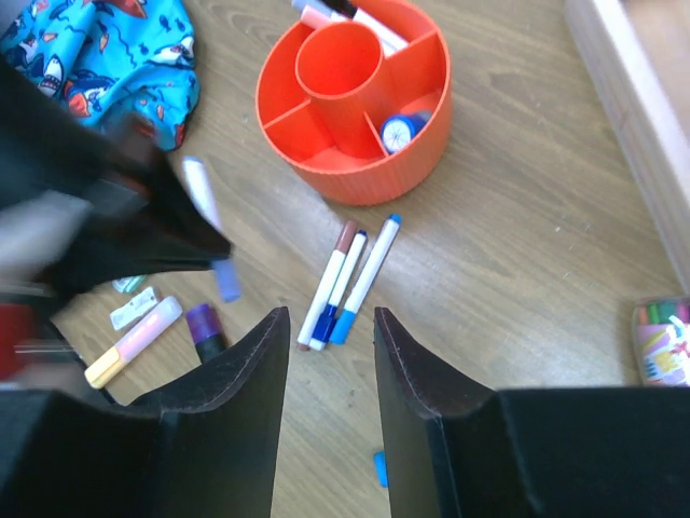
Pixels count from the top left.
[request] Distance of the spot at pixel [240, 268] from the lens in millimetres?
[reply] 411 millimetres
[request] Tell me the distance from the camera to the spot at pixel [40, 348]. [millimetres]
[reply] 120 millimetres
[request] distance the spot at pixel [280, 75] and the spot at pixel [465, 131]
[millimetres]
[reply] 169 millimetres
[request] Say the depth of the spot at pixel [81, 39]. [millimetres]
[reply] 447 millimetres
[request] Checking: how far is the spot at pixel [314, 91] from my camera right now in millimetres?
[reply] 320 millimetres
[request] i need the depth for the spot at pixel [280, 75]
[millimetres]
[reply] 345 millimetres
